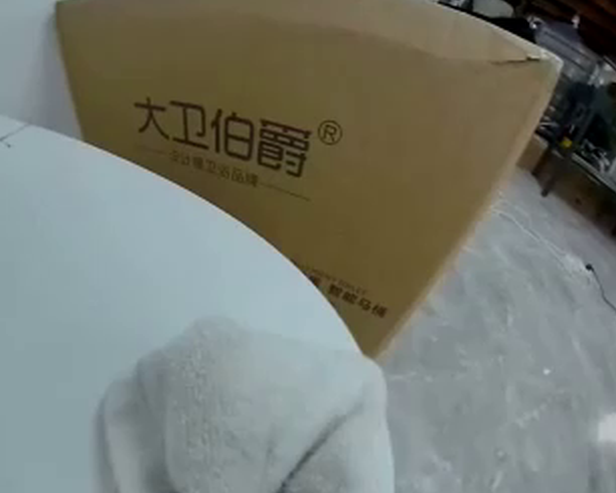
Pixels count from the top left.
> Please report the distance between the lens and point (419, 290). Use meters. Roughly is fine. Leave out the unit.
0.54
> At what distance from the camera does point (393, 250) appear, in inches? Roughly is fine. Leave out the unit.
20
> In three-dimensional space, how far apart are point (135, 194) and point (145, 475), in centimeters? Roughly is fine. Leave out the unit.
21
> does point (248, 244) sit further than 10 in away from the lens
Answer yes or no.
no
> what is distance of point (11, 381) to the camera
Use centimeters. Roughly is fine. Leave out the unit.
10
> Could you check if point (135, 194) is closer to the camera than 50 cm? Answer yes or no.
yes
